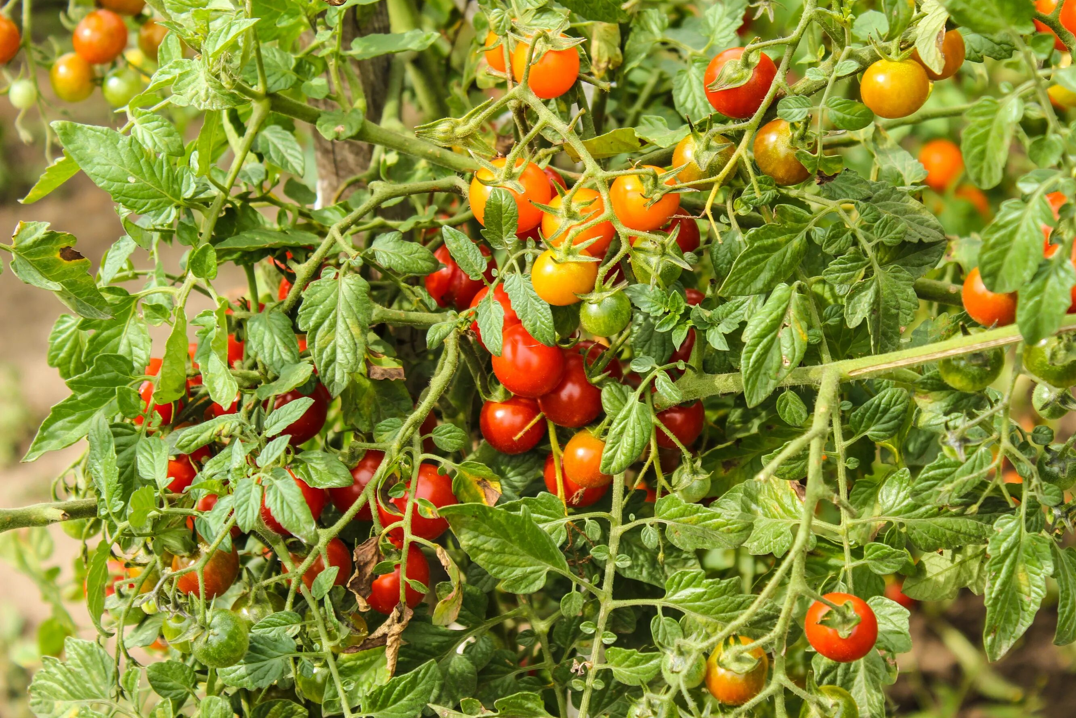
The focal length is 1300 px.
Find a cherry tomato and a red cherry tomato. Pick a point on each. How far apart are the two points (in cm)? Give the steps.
Cherry tomato: at (521, 198), depth ≈ 43.2 cm
Red cherry tomato: at (426, 491), depth ≈ 47.3 cm
Gap in the image plane ≈ 10.9 cm
Depth gap = 47.3 − 43.2 = 4.1 cm
Total distance = √(gap in the image plane² + depth gap²) = √(10.9² + 4.1²) = 11.6 cm
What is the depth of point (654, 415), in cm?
43.5
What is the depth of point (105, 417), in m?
0.44
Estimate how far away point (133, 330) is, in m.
0.45
